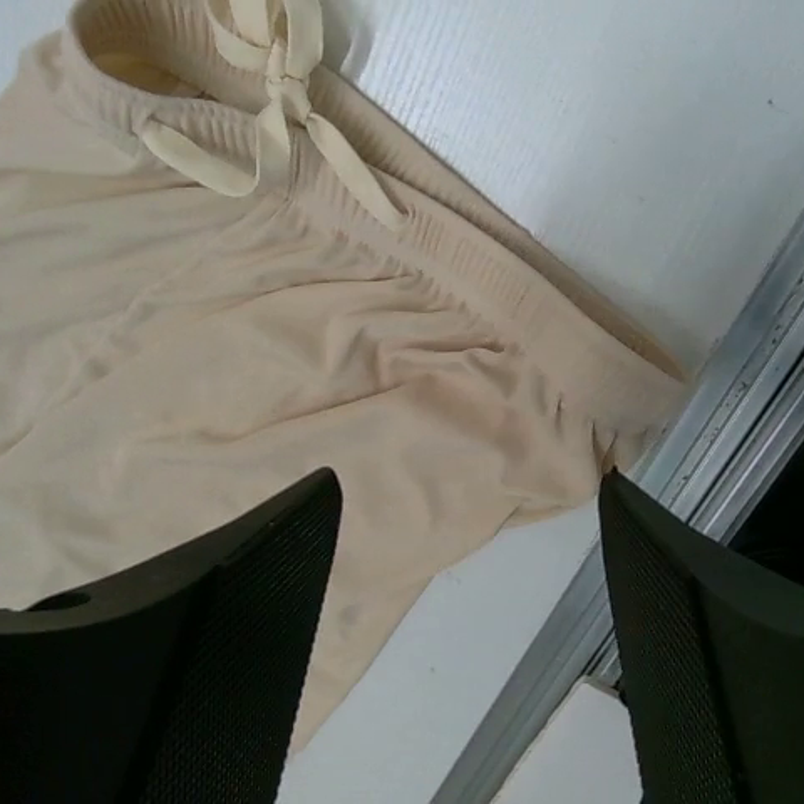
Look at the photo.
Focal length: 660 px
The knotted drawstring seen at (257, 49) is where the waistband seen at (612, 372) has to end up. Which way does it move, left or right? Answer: left
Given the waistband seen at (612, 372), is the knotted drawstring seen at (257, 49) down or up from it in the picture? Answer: up
